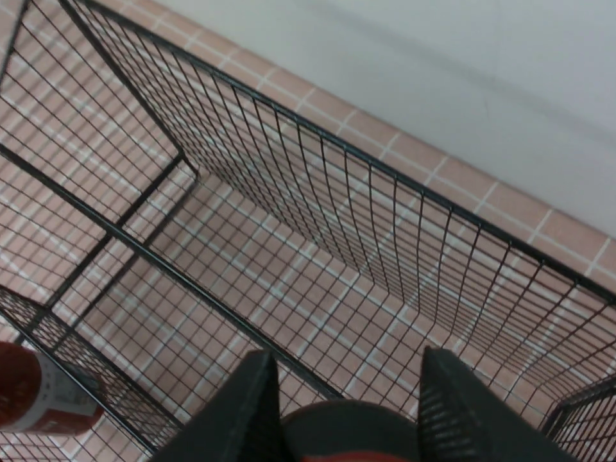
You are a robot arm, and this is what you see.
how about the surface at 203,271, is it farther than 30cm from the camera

yep

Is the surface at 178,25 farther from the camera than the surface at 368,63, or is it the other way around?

the surface at 178,25

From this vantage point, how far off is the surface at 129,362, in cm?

48.6cm

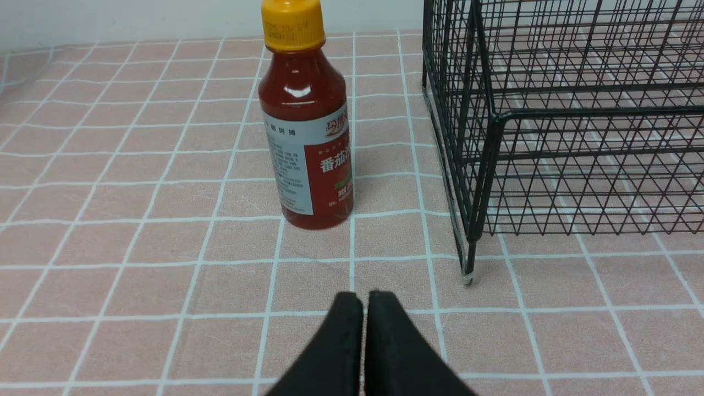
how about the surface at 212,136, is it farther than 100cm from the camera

nope

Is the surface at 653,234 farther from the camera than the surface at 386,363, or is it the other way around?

the surface at 653,234

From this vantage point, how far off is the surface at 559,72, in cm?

46.8cm

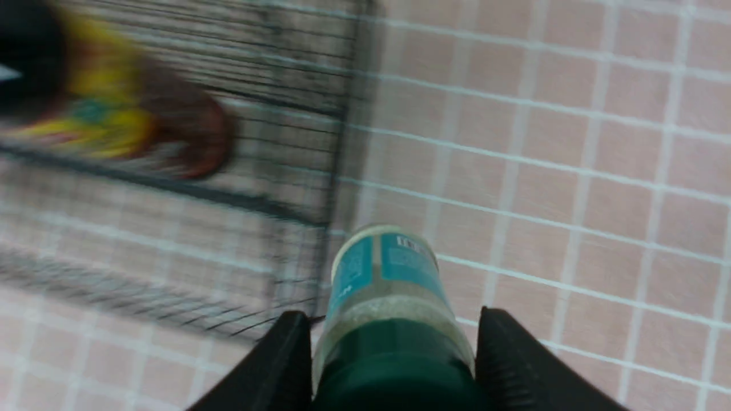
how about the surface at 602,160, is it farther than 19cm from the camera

yep

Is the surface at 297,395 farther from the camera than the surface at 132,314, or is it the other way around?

the surface at 132,314

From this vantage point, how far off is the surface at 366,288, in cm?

12.5cm

